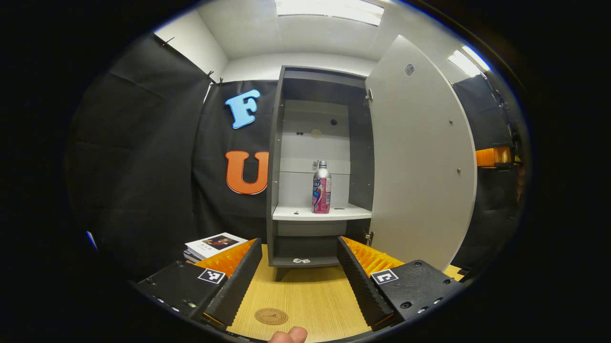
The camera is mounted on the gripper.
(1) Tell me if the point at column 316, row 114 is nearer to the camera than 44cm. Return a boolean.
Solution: False
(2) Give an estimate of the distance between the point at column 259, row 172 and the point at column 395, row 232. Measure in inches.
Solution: Best guess: 29.5in.
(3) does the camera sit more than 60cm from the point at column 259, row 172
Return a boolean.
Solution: True
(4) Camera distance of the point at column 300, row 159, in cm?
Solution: 71.6cm, roughly.
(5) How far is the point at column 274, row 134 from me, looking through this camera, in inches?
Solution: The depth is 16.8in.
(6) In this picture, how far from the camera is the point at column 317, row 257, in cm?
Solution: It's about 47.0cm away.
